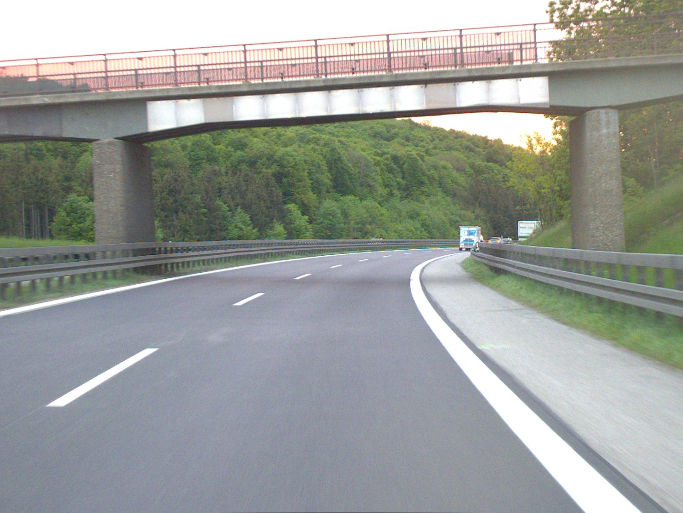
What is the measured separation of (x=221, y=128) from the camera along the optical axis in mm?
49695

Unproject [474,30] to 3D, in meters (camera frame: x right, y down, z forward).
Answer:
(4.06, -6.85, 44.62)

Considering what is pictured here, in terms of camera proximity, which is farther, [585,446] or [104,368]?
[104,368]

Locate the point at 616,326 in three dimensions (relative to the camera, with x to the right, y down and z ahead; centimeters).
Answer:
(411, 104, 2189)

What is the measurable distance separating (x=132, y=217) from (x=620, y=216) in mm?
15185

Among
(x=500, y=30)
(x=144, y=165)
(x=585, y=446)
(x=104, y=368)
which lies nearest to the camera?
(x=585, y=446)

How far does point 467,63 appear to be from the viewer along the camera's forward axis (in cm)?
4480

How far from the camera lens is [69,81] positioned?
46630 millimetres

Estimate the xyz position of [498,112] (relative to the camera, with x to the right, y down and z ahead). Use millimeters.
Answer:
(5309, -4812, 49369)

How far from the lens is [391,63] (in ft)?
148

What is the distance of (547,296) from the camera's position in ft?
103

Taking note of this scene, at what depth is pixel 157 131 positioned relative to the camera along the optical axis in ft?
153

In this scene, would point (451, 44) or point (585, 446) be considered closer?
point (585, 446)

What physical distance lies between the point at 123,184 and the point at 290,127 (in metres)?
6.94

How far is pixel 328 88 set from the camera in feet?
150

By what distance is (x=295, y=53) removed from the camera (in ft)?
149

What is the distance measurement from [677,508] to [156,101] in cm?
3954

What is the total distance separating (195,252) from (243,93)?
11926 millimetres

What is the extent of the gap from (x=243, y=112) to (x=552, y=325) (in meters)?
23.5

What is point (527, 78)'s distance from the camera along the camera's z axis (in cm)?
4485

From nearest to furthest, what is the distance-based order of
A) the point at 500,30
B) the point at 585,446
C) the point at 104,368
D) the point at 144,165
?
the point at 585,446 → the point at 104,368 → the point at 500,30 → the point at 144,165

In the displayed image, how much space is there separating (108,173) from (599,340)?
2813 centimetres

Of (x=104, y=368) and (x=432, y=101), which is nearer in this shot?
(x=104, y=368)
